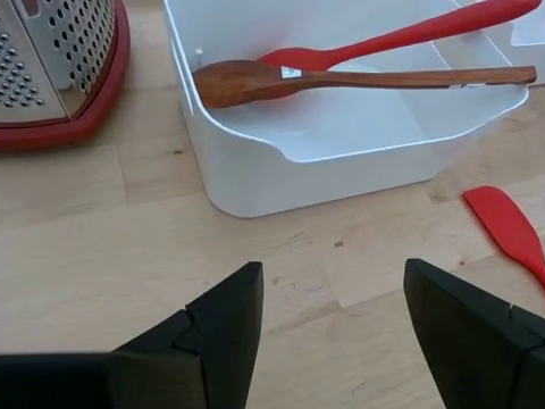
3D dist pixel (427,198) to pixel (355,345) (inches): 4.8
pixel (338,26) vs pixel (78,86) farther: pixel (338,26)
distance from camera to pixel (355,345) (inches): 7.6
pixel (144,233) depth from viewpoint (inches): 8.2
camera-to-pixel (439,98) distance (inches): 11.0
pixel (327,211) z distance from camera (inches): 9.3
